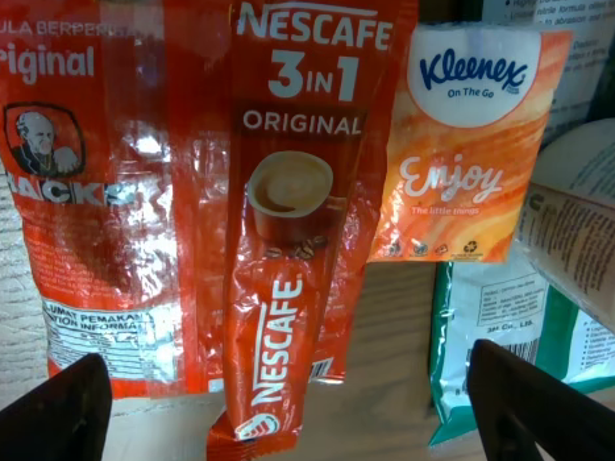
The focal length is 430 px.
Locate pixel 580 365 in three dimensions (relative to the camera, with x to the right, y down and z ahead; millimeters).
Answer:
(140, 70, 229)

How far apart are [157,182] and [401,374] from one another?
0.168 meters

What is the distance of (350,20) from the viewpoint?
0.081 m

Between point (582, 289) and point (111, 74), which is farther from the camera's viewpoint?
point (582, 289)

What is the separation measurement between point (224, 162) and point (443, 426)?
0.198m

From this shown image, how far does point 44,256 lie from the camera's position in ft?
0.341

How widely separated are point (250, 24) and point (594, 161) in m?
0.125

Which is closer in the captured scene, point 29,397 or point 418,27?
point 29,397

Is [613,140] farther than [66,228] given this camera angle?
Yes

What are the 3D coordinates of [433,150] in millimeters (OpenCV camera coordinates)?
(36, -23, 126)

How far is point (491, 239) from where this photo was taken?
0.144 meters

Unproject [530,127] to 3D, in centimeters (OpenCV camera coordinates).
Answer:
(6.5, -3.0, 12.8)

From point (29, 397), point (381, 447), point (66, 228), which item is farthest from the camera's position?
point (381, 447)

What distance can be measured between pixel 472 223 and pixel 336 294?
0.165 ft

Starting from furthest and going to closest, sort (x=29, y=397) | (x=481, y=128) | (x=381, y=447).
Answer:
(x=381, y=447) > (x=481, y=128) > (x=29, y=397)

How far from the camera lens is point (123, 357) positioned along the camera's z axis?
123 millimetres

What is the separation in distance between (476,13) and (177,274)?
0.119 m

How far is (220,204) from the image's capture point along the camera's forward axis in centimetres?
9.9

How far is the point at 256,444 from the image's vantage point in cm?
13.8

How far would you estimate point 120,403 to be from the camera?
0.171 meters

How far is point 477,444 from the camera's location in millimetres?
269

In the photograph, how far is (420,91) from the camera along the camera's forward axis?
119 millimetres

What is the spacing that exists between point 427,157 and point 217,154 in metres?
0.065
